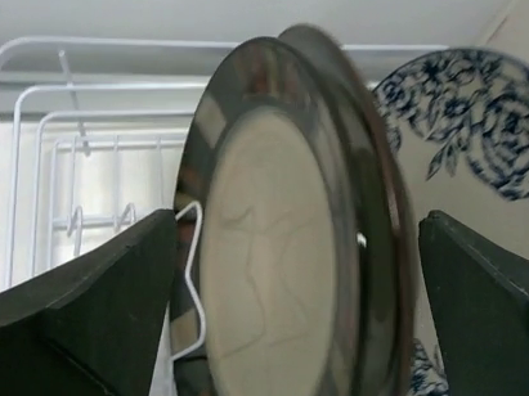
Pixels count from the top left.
**how far r the fingers from the blue floral plate located at (503, 143)
Use a full sentence.**
The Euclidean distance from the gripper fingertips to the blue floral plate located at (503, 143) is 6.6 inches.

